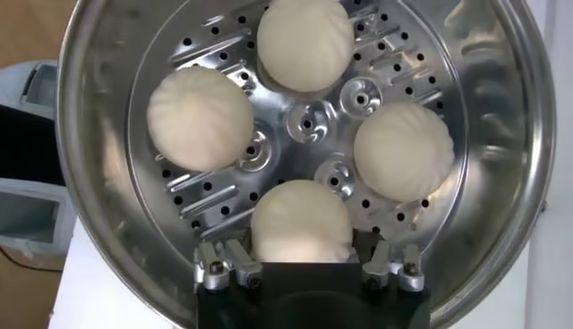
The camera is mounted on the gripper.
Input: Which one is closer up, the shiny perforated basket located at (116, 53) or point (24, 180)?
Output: The shiny perforated basket located at (116, 53)
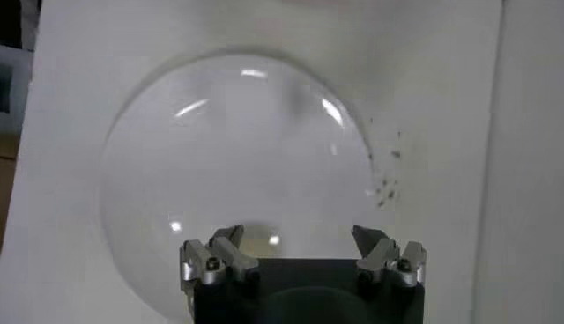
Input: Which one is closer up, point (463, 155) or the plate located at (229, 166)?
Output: The plate located at (229, 166)
